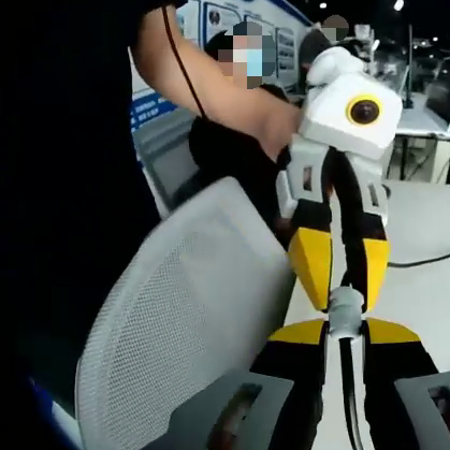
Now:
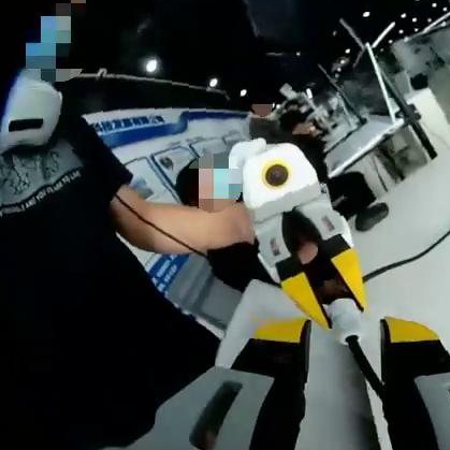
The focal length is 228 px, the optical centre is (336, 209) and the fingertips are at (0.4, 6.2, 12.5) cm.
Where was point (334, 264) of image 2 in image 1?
[364, 247]
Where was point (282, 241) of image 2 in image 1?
[319, 178]
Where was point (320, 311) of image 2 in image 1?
[326, 288]
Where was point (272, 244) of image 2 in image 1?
[305, 172]
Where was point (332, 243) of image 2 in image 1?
[370, 221]
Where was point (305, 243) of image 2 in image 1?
[332, 194]
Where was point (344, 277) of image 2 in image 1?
[368, 267]
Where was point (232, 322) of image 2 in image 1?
[183, 208]
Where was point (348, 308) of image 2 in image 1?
[356, 303]
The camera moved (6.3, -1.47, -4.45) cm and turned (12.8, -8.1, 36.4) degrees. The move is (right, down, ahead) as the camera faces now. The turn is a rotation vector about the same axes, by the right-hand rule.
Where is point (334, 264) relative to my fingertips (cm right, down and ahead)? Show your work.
In image 1: (364, 247)
Lens distortion: small
With the camera's turn undone = (364, 247) rotated by (-12.8, 8.1, -36.4) degrees = (433, 264)
Shift in x = 433 - 334 = 99 px
Pixels from centre = 433 - 336 = 97 px
Depth = (focal length × move right - pixels from centre × move ahead) / shift = (228 × 6.3 - 97 × (-4.45)) / 99 = (1436.4 - (-431.65)) / 99 = 1868.05 / 99 = 18.9 cm
Right of the camera = (x - centre x) × depth / focal length = (334 - 336) × 18.9 / 228 = -0.2 cm
Down from the camera = (y - centre y) × depth / focal length = (264 - 209) × 18.9 / 228 = 4.6 cm
From the fingertips = (right, down, depth) - fingertips = (-0.2, 4.6, 18.9) - (0.4, 6.2, 12.5) = (-0.6, -1.6, 6.4) cm
Is that point where the fingertips would close? no
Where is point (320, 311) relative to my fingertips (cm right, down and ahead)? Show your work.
In image 1: (326, 288)
Lens distortion: small
With the camera's turn undone = (326, 288) rotated by (-12.8, 8.1, -36.4) degrees = (429, 328)
Shift in x = 429 - 320 = 109 px
Pixels from centre = 429 - 336 = 93 px
Depth = (focal length × move right - pixels from centre × move ahead) / shift = (228 × 6.3 - 93 × (-4.45)) / 109 = (1436.4 - (-413.85)) / 109 = 1850.25 / 109 = 17.0 cm
Right of the camera ≈ -1.3 cm
Down from the camera ≈ 8.3 cm
From the fingertips = (right, down, depth) - fingertips = (-1.3, 8.3, 17.0) - (0.4, 6.2, 12.5) = (-1.7, 2.1, 4.5) cm
Is that point where the fingertips would close? no
